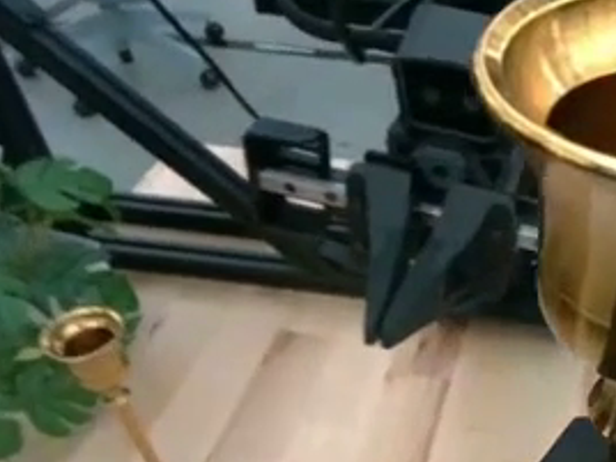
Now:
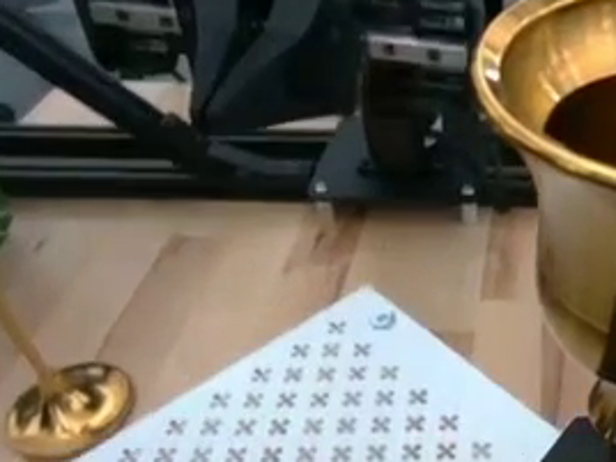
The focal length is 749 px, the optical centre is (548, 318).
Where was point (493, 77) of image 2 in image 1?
moved
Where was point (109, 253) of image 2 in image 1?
[220, 344]
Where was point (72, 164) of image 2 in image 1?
[188, 242]
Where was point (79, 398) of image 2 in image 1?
out of view
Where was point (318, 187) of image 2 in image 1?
hidden
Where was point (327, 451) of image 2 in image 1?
out of view
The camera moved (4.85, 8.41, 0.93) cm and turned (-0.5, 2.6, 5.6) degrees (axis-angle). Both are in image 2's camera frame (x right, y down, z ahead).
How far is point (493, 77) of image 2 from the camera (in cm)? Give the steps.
Match in image 1: it moved, so can't triangulate
Estimated depth ≈ 8.2 cm
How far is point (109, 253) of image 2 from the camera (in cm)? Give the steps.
Match in image 1: (220, 344)
Lens distortion: small
With the camera's turn undone = (220, 344) rotated by (0.5, -2.6, -5.6) degrees = (183, 372)
Disparity in y = 372 − 253 = 119 px
Pixels from centre = 372 − 318 = 54 px
Depth = (focal length × move down − pixels from centre × move ahead) / disparity = (749 × 8.41 − 54 × 0.93) / 119 = (6299.09 − 50.22) / 119 = 6248.87 / 119 = 52.5 cm
